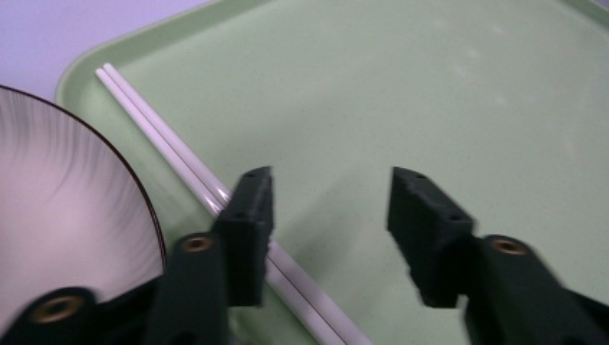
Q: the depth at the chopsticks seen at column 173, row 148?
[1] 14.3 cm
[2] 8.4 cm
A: [1] 14.3 cm
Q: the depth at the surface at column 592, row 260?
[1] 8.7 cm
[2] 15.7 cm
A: [2] 15.7 cm
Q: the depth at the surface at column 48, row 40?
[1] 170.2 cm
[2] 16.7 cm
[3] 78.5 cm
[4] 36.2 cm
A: [2] 16.7 cm
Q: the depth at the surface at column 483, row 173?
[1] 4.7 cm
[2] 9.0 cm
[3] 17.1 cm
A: [3] 17.1 cm
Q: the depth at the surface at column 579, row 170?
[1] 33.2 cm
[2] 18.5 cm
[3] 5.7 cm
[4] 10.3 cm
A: [2] 18.5 cm
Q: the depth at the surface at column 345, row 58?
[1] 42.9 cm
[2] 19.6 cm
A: [2] 19.6 cm
